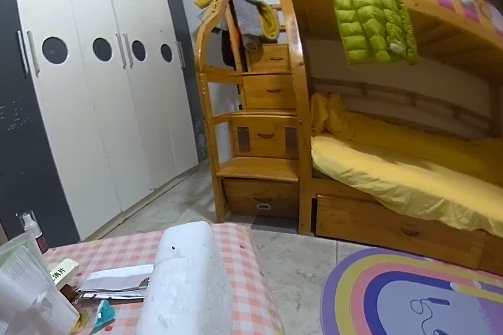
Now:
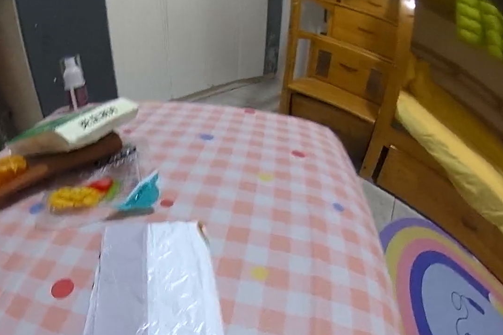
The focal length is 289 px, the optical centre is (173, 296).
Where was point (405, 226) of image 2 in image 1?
[351, 262]
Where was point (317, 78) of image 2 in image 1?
[241, 155]
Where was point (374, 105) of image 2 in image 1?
[296, 161]
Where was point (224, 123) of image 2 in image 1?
[146, 251]
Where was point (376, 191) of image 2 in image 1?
[317, 242]
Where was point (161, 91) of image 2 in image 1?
[111, 206]
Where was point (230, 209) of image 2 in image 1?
hidden
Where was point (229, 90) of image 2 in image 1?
[171, 188]
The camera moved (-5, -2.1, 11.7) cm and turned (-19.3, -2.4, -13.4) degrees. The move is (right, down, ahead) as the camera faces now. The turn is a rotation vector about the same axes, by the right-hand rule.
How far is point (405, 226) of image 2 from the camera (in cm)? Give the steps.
In image 1: (351, 262)
Lens distortion: too large to triangulate
Estimated depth: about 80.0 cm
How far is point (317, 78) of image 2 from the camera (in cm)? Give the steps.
In image 1: (241, 155)
Lens distortion: too large to triangulate
Estimated depth: about 100.8 cm
